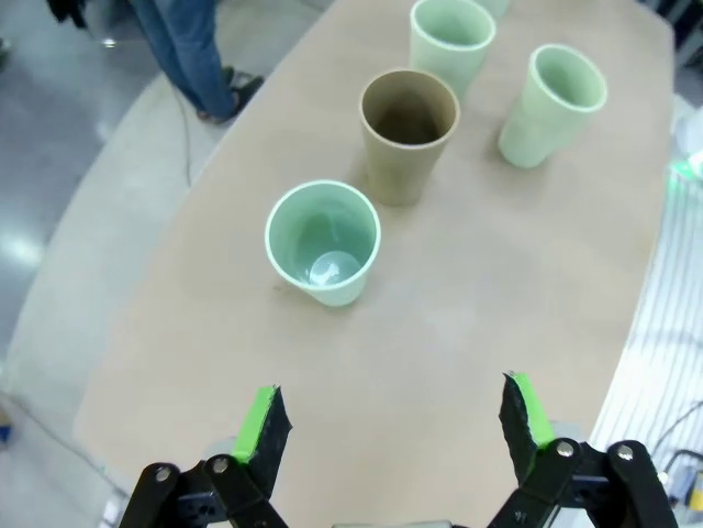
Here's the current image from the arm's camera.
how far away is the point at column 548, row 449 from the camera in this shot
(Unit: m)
0.088 m.
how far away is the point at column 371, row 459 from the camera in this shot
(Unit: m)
0.414 m.
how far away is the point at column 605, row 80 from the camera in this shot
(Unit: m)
0.518 m.
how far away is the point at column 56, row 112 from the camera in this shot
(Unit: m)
1.604 m.
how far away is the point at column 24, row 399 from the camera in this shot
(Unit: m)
1.294 m.
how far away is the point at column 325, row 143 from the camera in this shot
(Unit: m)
0.495 m.
